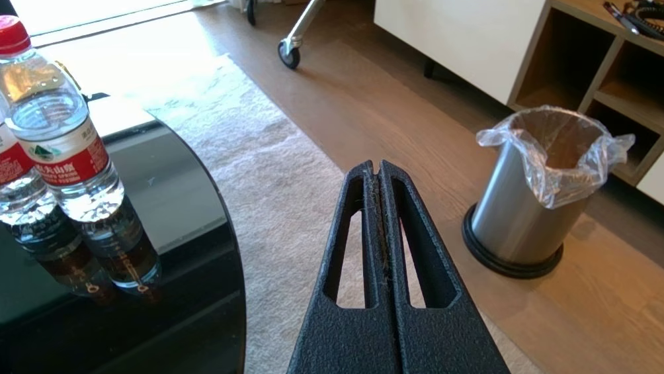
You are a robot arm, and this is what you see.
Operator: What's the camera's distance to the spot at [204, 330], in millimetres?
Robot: 380 millimetres
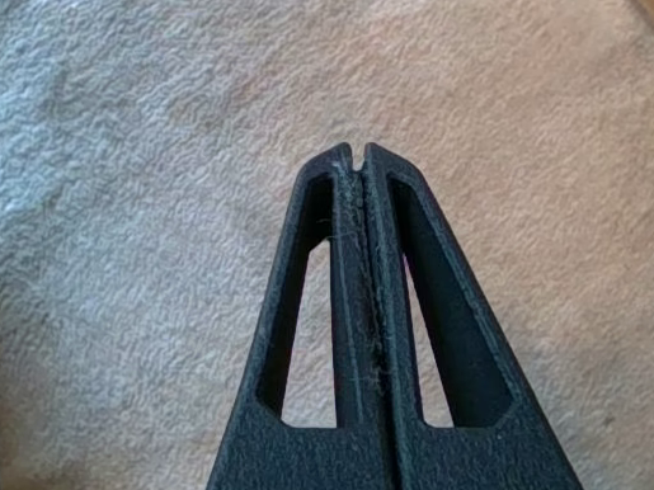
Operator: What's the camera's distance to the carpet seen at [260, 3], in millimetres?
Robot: 680 millimetres
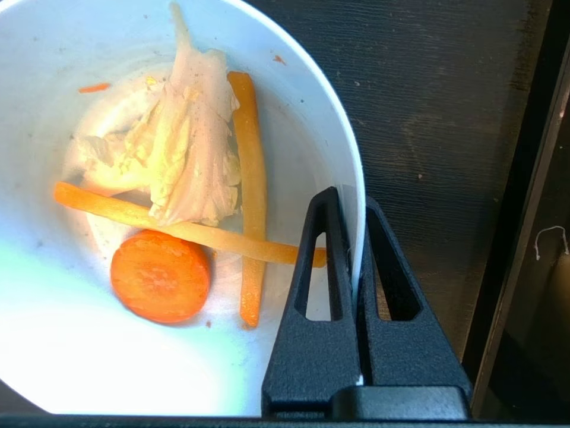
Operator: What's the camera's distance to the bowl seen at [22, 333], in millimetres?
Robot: 138 millimetres
